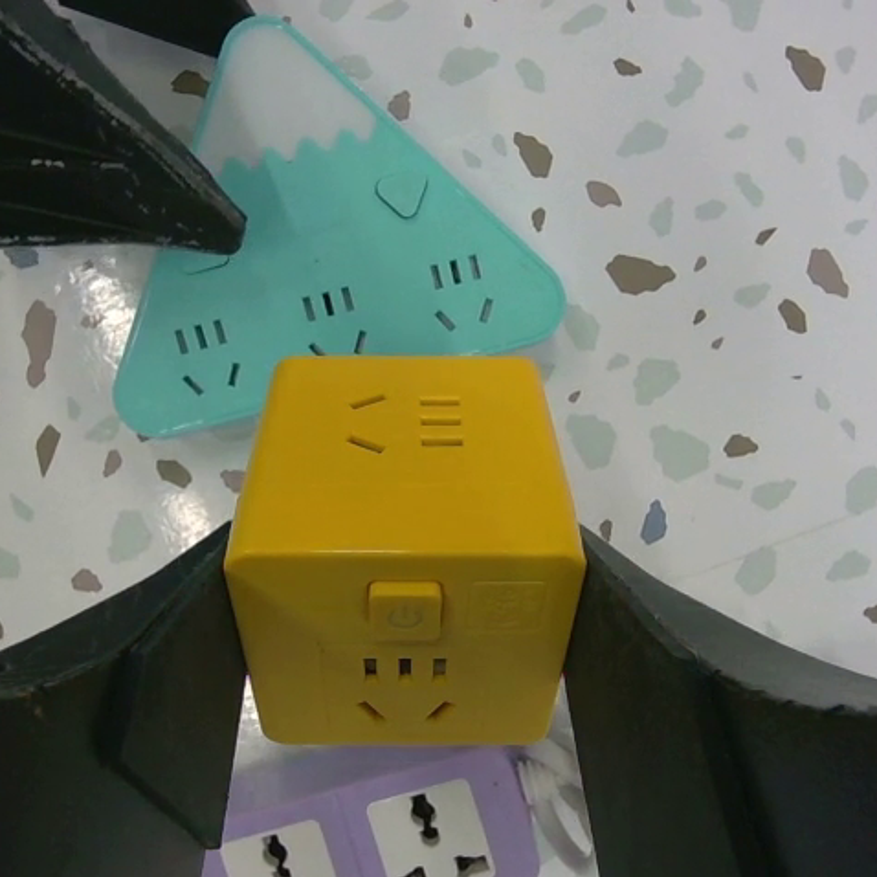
- Using a camera frame where z increases straight out from the lens, is the z value of the yellow cube socket larger than that of the teal triangular power strip seen at (344, 276)?
a: no
b: yes
- a
- Would a student be correct in claiming the camera is closer to the teal triangular power strip seen at (344, 276) than to the yellow cube socket?
a: yes
b: no
- b
